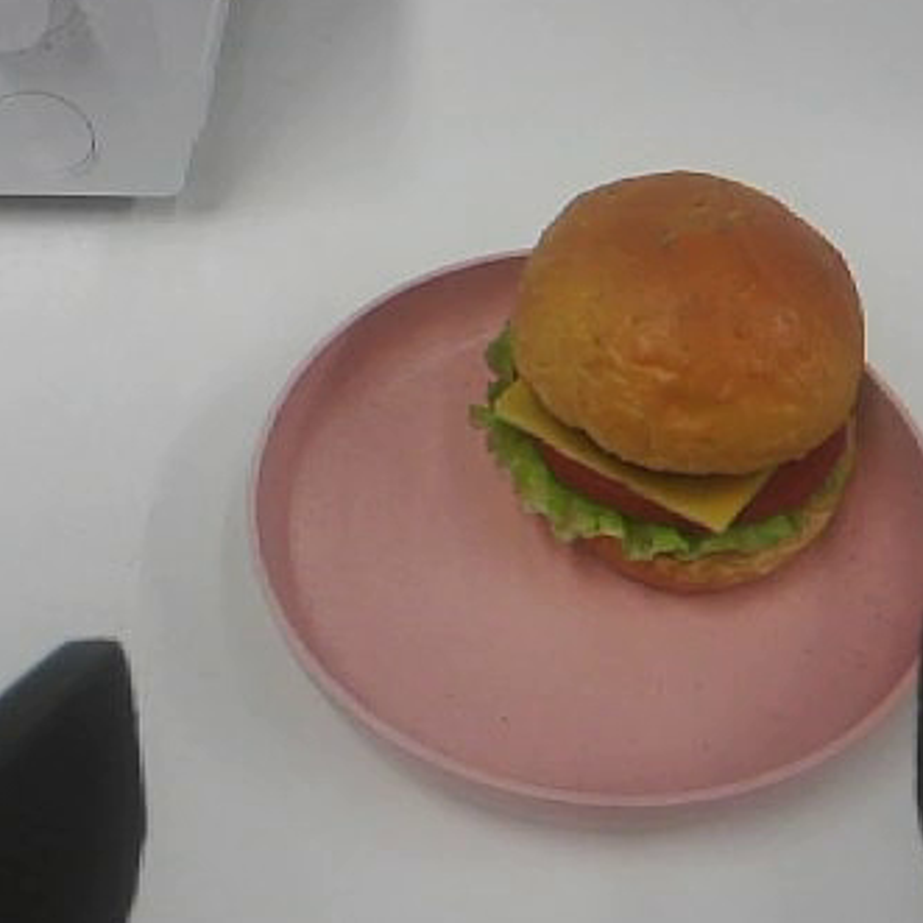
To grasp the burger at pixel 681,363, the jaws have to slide right.
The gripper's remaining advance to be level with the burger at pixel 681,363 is 8.8 in.
